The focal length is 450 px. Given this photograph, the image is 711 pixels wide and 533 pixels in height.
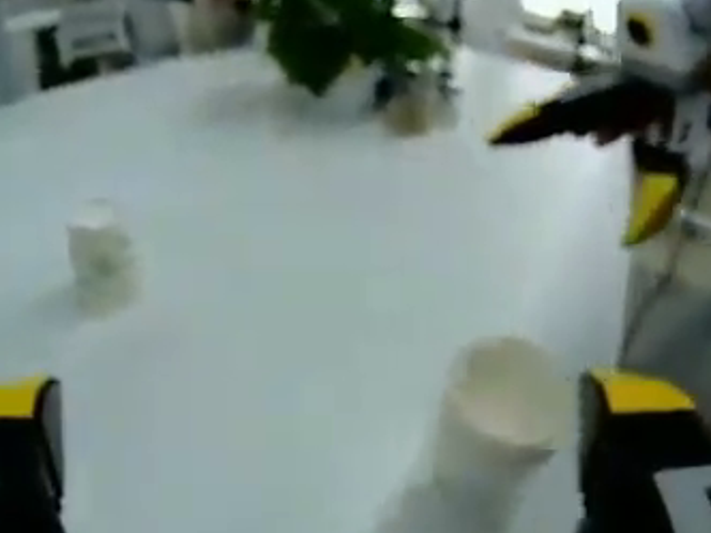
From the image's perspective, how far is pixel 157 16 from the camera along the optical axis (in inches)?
79.58

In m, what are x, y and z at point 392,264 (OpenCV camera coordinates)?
(0.040, -0.002, 0.483)

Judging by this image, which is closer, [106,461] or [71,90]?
[106,461]

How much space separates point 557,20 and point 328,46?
4.001 m

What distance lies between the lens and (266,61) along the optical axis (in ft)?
3.969

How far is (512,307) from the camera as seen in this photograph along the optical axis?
44.6cm

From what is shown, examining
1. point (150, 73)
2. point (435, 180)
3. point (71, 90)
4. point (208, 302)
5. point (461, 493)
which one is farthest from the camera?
point (150, 73)

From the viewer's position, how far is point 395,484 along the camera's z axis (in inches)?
11.19

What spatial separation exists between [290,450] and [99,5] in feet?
9.852

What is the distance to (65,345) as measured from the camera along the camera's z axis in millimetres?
324

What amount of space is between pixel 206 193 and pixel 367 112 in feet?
1.470

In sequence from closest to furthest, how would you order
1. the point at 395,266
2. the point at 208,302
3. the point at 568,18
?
the point at 208,302 → the point at 395,266 → the point at 568,18

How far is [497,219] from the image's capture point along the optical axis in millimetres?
586

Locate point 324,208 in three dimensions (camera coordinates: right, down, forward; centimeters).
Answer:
(-3.8, -7.1, 56.0)

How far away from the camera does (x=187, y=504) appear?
249 millimetres

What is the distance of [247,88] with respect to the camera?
3.103ft

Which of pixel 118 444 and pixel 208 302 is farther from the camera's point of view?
pixel 208 302

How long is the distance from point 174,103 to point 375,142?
1.375 ft

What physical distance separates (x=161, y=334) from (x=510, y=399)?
0.909 ft

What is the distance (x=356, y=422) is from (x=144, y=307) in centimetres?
21.2

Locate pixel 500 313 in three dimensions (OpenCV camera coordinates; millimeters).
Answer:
(142, 49, 435)

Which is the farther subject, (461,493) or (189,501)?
(461,493)

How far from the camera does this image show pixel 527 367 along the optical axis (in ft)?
0.801
